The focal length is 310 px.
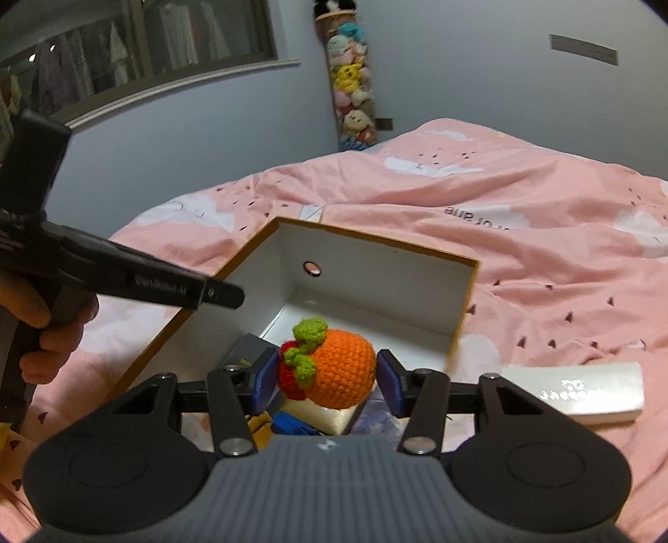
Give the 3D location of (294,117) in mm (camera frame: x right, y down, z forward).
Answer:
(-206, -998, 1713)

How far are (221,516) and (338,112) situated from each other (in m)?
2.239

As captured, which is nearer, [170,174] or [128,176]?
[128,176]

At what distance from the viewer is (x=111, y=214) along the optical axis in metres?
1.087

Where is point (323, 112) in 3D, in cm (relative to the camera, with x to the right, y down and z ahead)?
(-3.5, -113.1, 188.0)

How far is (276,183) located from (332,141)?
64.30 inches

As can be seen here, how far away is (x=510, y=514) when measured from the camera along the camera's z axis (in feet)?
0.112

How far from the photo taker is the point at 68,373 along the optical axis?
22.6 centimetres

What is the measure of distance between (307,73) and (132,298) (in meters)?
2.025

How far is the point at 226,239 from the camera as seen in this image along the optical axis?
0.424m

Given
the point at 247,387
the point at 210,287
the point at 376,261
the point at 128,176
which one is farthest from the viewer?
the point at 128,176

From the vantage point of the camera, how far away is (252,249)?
0.317m

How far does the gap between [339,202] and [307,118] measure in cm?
151.3

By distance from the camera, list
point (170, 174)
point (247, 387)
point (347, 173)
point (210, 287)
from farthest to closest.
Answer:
point (170, 174) > point (347, 173) > point (210, 287) > point (247, 387)

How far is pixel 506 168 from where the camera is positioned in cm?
49.9

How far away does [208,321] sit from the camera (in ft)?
0.943

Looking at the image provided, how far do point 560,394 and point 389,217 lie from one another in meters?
0.359

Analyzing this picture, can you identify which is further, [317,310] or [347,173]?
[347,173]

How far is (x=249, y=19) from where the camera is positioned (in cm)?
132.6

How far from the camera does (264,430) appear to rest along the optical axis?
22.6 cm

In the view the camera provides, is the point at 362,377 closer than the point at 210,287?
Yes

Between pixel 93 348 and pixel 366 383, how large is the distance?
0.295 metres

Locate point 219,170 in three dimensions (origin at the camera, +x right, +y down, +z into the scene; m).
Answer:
(-0.553, -0.565, 1.461)
